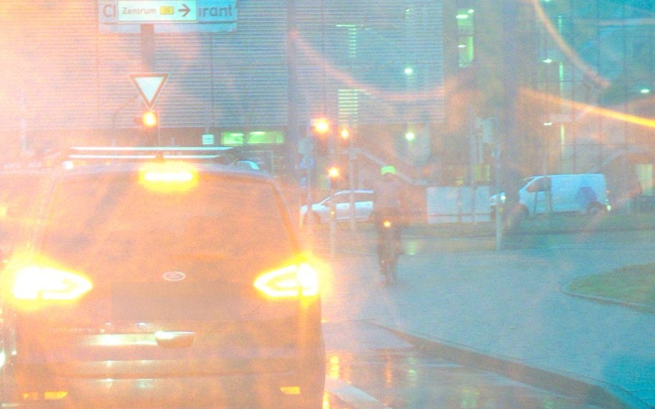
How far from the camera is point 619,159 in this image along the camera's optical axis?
1727 cm

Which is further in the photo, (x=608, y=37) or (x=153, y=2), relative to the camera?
(x=153, y=2)

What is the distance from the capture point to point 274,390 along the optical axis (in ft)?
34.7

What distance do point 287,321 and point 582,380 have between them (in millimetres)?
6946

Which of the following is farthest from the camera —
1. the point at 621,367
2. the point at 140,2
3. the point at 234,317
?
the point at 140,2

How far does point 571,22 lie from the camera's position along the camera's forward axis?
56.8 feet

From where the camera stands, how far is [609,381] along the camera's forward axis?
16.4m

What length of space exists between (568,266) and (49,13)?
24.4 metres

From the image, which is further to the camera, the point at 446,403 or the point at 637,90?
the point at 637,90

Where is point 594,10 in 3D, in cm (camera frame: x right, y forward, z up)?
(227, 1725, 164)

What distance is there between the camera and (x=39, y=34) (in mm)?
40052

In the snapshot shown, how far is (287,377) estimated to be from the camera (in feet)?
34.9

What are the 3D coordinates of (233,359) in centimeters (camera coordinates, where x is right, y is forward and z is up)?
(-50, 1061, -81)

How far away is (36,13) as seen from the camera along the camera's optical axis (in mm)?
40064

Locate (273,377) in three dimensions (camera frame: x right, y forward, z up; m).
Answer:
(-0.28, 10.64, -0.90)

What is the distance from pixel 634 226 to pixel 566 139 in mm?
944

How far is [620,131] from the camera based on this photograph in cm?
1728

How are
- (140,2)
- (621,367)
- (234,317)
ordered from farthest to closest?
(140,2) > (621,367) > (234,317)

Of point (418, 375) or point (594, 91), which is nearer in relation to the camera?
point (418, 375)

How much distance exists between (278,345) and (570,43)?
735 centimetres

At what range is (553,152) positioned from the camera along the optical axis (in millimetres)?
17344

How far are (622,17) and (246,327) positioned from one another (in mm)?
7564

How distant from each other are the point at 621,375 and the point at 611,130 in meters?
2.12
